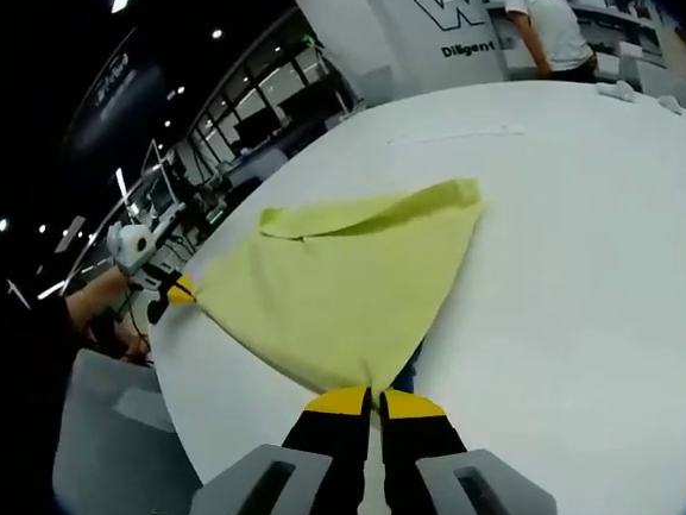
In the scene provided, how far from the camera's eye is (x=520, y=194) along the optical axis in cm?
19.3

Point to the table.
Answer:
(596, 272)

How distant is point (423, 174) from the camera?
304 mm

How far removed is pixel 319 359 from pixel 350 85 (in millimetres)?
2647

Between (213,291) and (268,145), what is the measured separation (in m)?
2.30

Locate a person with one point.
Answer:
(547, 29)

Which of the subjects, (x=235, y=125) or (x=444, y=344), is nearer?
(x=444, y=344)

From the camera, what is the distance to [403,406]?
0.08m

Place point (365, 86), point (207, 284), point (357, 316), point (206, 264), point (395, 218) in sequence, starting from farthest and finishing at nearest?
point (365, 86)
point (206, 264)
point (207, 284)
point (395, 218)
point (357, 316)

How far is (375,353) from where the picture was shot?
0.463 feet

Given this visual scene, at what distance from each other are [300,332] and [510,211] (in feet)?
0.68

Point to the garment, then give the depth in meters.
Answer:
(344, 290), 0.199 meters

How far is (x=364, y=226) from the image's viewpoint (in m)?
0.25

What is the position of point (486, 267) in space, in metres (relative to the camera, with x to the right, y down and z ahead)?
(0.103, 0.006, 0.160)

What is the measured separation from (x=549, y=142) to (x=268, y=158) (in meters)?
2.32

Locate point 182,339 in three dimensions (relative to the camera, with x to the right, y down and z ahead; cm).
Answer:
(-25.7, 12.2, 32.2)

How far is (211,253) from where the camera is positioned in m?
0.53

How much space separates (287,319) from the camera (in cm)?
20.6

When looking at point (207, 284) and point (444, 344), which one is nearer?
point (444, 344)

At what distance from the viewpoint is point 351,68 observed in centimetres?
195.6
